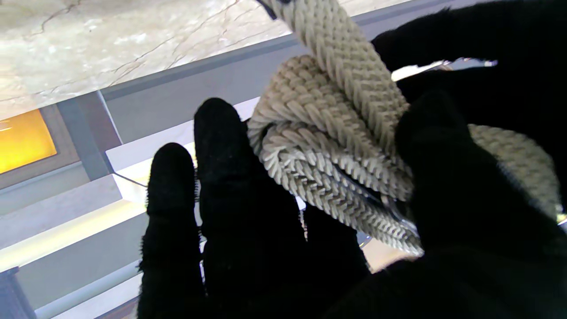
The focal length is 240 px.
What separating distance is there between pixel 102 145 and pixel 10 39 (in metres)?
0.180

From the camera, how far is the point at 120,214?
332 mm

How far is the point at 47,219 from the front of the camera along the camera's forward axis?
30.8cm

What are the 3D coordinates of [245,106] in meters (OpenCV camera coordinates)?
(-0.062, -0.087, 0.396)

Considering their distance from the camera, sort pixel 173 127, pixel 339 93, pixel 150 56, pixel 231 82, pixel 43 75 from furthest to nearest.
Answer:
pixel 231 82 → pixel 173 127 → pixel 150 56 → pixel 43 75 → pixel 339 93

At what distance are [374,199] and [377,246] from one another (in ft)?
1.254

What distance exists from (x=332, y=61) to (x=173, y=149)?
0.076m

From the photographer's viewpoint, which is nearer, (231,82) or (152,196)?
(152,196)

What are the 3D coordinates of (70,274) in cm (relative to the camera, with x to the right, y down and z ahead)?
(-27.8, 15.1, 31.1)

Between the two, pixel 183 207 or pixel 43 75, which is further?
pixel 43 75

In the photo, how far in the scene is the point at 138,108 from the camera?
35.5 cm

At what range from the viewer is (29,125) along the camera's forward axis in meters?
0.314

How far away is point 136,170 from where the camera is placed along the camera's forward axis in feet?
1.128

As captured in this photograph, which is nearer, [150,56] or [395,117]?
[395,117]

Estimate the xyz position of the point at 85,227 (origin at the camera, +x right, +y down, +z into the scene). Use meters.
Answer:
(-0.264, 0.090, 0.319)

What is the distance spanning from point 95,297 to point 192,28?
1.201ft

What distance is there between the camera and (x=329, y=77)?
0.079m

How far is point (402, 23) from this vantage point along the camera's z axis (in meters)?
0.503

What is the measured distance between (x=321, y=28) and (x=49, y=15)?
0.218m

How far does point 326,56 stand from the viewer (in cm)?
7.6

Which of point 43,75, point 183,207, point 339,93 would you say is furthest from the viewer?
point 43,75

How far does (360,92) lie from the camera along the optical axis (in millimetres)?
78

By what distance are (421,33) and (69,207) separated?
1.379 ft
